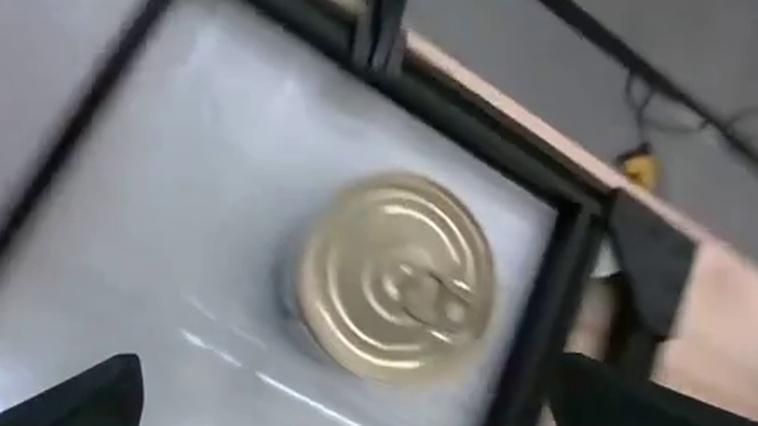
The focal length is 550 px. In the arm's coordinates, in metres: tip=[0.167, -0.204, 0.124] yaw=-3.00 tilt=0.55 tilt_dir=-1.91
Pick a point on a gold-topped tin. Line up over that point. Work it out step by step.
Gold-topped tin: pixel (396, 278)
Spot straight below the gripper: (244, 371)
Gap right in the picture ≈ 0.053 m
Gap up in the picture ≈ 0.036 m
Picture right, in the arm's axes = (cos(yaw), sin(yaw)) = (cos(-3.00), sin(-3.00)) = (-0.990, -0.141)
Picture up, in the arm's axes = (-sin(yaw), cos(yaw)) = (0.141, -0.990)
Move = gap right × picture right + gap up × picture up = 0.053 × (-0.990, -0.141) + 0.036 × (0.141, -0.990) = (-0.047, -0.043) m
Target = tip + move = (0.167, -0.204) + (-0.047, -0.043) = (0.120, -0.247) m
Length of the move = √((-0.047)² + (-0.043)²) = 0.064 m
Lined up to begin with (within 0.02 m)? 0.064 ≥ 0.02, so no
